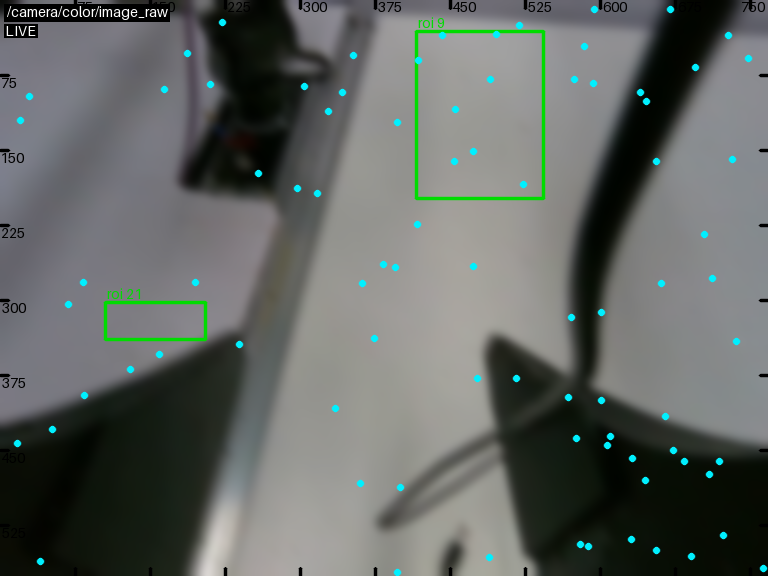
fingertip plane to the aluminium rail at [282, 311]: 173mm
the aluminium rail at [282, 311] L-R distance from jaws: left: 86mm
